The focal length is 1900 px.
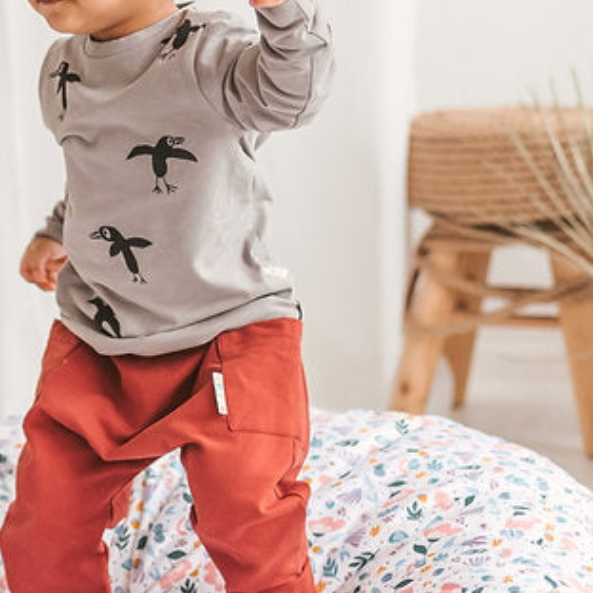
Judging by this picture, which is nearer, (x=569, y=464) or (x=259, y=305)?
(x=259, y=305)

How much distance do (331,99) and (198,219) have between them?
105 centimetres

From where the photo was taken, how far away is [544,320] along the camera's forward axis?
9.37 feet

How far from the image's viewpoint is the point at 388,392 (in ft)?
9.44

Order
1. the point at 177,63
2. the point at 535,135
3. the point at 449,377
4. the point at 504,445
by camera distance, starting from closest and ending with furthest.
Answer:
the point at 177,63
the point at 504,445
the point at 535,135
the point at 449,377

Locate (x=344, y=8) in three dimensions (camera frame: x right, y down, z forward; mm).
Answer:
(71, -418, 2753)

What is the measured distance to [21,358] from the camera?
293 cm

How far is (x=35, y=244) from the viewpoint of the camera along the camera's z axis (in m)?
1.96

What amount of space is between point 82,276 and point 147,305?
8 centimetres

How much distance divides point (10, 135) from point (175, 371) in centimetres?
112

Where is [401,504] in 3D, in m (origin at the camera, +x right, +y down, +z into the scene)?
(0.11, 0.22, 2.02)

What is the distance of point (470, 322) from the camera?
9.20ft

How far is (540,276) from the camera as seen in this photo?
317 cm

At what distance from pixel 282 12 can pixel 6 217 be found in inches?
54.1

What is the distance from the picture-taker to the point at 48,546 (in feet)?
6.12

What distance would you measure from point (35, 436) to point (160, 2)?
0.44 m

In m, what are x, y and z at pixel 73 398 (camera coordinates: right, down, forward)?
(-0.22, 0.10, 1.83)

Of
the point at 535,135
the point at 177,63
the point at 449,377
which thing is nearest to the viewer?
the point at 177,63

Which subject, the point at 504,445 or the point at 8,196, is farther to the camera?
the point at 8,196

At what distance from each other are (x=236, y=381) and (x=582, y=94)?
1.49 metres

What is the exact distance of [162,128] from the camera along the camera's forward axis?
5.75 feet

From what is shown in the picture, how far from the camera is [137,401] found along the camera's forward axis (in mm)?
1840
